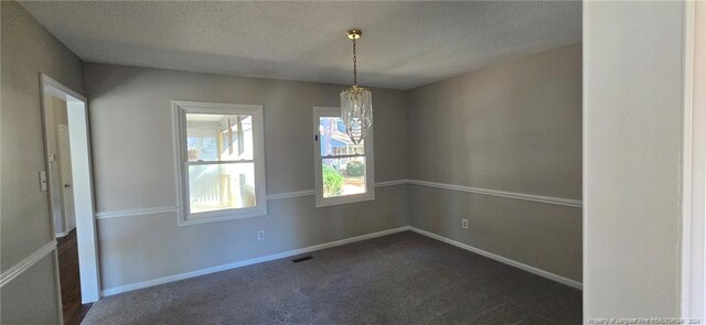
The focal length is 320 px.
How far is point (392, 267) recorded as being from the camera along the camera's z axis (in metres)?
3.63

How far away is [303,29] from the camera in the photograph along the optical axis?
7.69ft

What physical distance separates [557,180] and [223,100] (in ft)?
11.7

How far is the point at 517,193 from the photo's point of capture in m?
3.46

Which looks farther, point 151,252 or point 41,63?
point 151,252

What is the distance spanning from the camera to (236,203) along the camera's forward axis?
3.79 meters

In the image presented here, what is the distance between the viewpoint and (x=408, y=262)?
3.74 metres

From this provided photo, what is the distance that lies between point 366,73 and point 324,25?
4.97 ft

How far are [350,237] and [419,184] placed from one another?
130 cm

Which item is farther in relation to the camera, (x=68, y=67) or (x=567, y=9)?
(x=68, y=67)

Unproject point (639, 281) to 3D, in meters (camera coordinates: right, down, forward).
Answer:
(0.41, 0.17, 0.46)

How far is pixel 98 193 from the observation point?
3.05 metres

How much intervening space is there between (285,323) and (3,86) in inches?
90.3

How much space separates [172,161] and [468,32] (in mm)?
3063

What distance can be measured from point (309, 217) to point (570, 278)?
2899 millimetres

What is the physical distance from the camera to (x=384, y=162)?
4.81 metres

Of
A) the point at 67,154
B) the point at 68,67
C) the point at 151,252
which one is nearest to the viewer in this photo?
the point at 68,67

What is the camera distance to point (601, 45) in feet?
1.56

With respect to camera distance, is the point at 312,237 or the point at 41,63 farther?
the point at 312,237

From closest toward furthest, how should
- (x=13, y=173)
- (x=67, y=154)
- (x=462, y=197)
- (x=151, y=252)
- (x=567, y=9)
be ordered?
(x=13, y=173) < (x=567, y=9) < (x=151, y=252) < (x=462, y=197) < (x=67, y=154)

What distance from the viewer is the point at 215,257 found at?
3.62m

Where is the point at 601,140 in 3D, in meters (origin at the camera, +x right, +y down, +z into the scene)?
(0.37, -0.03, 0.48)

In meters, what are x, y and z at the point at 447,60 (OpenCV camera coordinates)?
(0.95, -1.04, 3.25)
